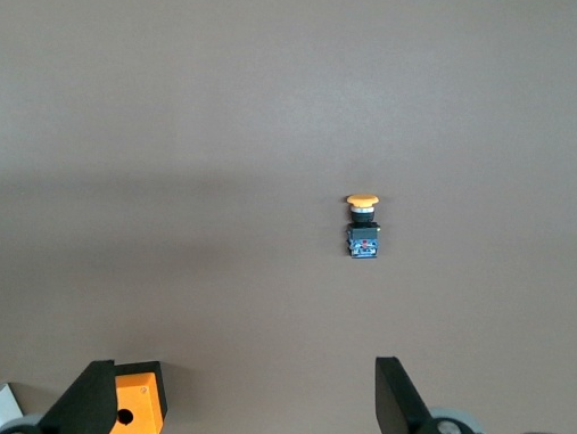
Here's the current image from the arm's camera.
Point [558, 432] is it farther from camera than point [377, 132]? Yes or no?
yes
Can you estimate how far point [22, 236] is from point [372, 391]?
51.8 centimetres
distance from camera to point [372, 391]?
62.2 centimetres
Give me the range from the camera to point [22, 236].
56.4 centimetres
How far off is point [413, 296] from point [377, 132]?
22.4 centimetres
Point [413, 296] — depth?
59.9 centimetres
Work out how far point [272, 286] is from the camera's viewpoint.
58.9 centimetres
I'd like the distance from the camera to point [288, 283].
58.9 centimetres
